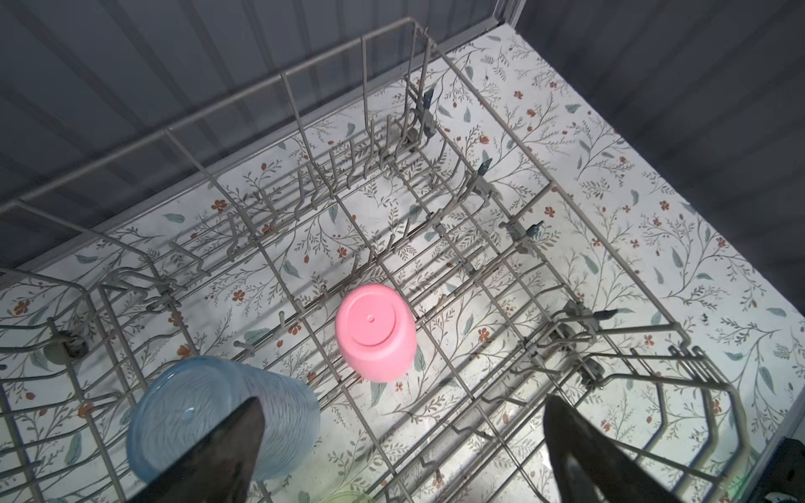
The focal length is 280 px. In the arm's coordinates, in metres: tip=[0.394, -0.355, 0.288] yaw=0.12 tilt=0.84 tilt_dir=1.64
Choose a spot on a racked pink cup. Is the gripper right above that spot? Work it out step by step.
Racked pink cup: at (374, 333)
Where the gripper would land: (386, 381)
Offset right in the image ≈ -0.012 m
Offset up in the image ≈ 0.038 m
Image right, in the arm's axes = (cos(yaw), sin(yaw)) = (cos(0.12), sin(0.12)) = (0.993, 0.120)
Image up, in the arm's axes = (-sin(yaw), cos(yaw)) = (-0.120, 0.993)
Move = offset right * image right + offset up * image up = -0.012 * (0.993, 0.120) + 0.038 * (-0.120, 0.993) = (-0.016, 0.036) m
Target = tip + move = (0.394, -0.355) + (-0.016, 0.036) = (0.378, -0.319) m
Length of the move = sqrt((-0.016)^2 + 0.036^2) = 0.039 m
Lined up (within 0.02 m)? 0.039 >= 0.02, so no
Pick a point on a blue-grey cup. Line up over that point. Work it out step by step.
Blue-grey cup: at (174, 418)
Where the gripper would land: (386, 381)
Offset right in the image ≈ -0.127 m
Offset up in the image ≈ -0.012 m
Image right, in the arm's axes = (cos(yaw), sin(yaw)) = (cos(0.12), sin(0.12)) = (0.993, 0.120)
Image up, in the arm's axes = (-sin(yaw), cos(yaw)) = (-0.120, 0.993)
Move = offset right * image right + offset up * image up = -0.127 * (0.993, 0.120) + (-0.012) * (-0.120, 0.993) = (-0.125, -0.027) m
Target = tip + move = (0.394, -0.355) + (-0.125, -0.027) = (0.269, -0.382) m
Length of the move = sqrt((-0.125)^2 + (-0.027)^2) = 0.128 m
Lined up before moving (within 0.02 m)? 0.128 >= 0.02, so no
